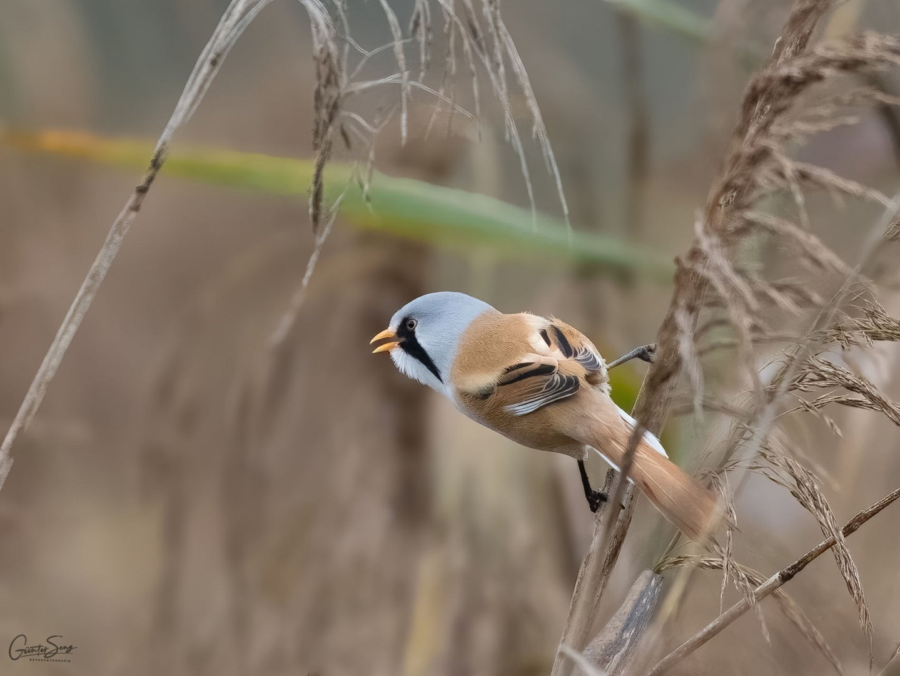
Need depth of the bird at pixel 539,394 from the camera. (Unit: cm) No need to be exact.
Roughly 27 cm
Which is nearer in depth, point 778,112 or point 164,212?
Point 778,112
From the camera, how far is point 383,201 (cm)? No need to be exact.
Roughly 32 cm
If I drew a straight line from the bird at pixel 539,394 to point 226,560, how long would it be (cm)? No need to be exact.
Roughly 16 cm
Tell me the distance between the camera and point 226,560. (Unit: cm) No need to be exact.
Roughly 33 cm
